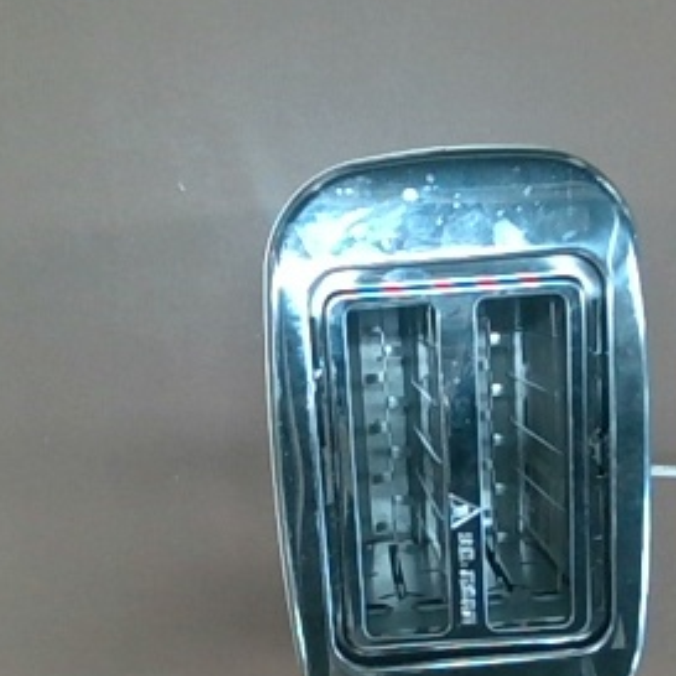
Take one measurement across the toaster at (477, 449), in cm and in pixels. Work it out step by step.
Real size ≈ 15.4 cm
Edge pixels: (273, 464), (646, 437)
Size in the image = √((646 - 273)² + (464 - 437)²) = 374 px
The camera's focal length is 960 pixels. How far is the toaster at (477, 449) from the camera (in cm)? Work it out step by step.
Distance from the camera = focal length · real size / size in the image = 960 · 15.4 / 374 = 39.5 cm
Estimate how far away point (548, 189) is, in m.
0.37
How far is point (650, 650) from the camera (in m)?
0.60
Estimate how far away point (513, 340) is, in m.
0.41
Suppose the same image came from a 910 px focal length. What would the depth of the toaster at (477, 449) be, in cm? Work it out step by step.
Distance from the camera = focal length · real size / size in the image = 910 · 15.4 / 374 = 37.5 cm
